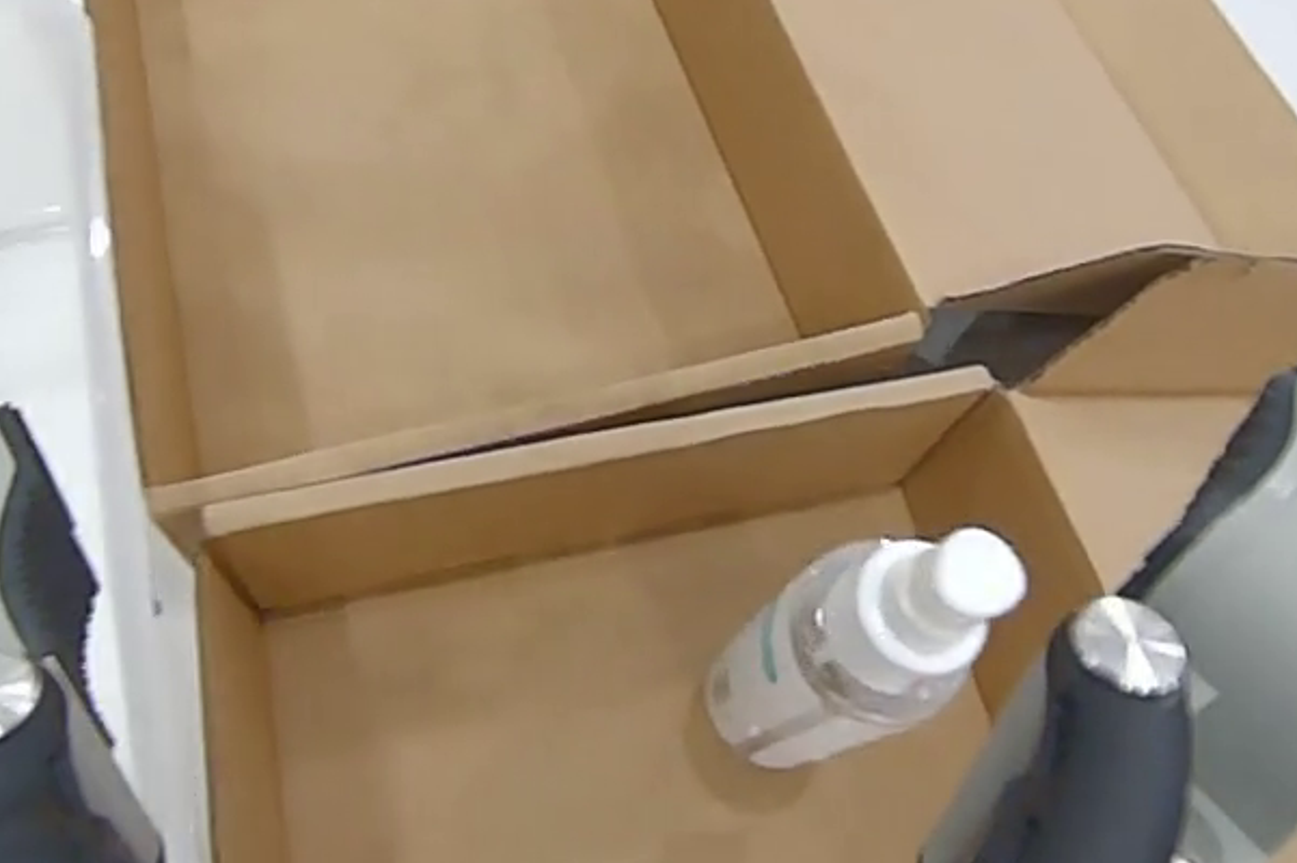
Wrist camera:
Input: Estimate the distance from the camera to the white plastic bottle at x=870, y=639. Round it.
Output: roughly 20 centimeters
